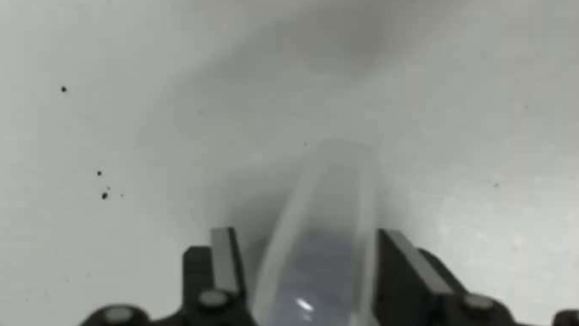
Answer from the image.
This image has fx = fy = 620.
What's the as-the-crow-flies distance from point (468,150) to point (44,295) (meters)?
0.199 m

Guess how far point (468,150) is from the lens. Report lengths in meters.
0.217 m

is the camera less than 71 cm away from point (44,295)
yes

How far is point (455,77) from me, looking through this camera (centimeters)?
20.6 cm

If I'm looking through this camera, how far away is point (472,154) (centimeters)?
21.7 cm

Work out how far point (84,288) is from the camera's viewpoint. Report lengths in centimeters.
27.7 cm

